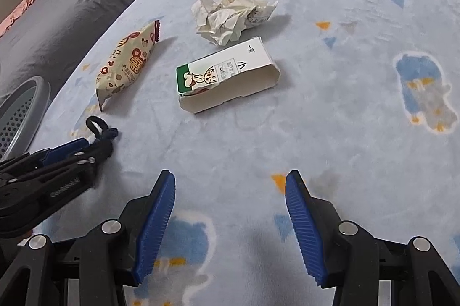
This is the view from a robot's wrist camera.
If this photo were rotated a quarter turn clockwise, which part would the grey perforated bin at <28, 95> end up in, bottom or top?
Answer: top
Which image direction, left or right, takes a centred tool away from the snack wrapper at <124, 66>?
Answer: right
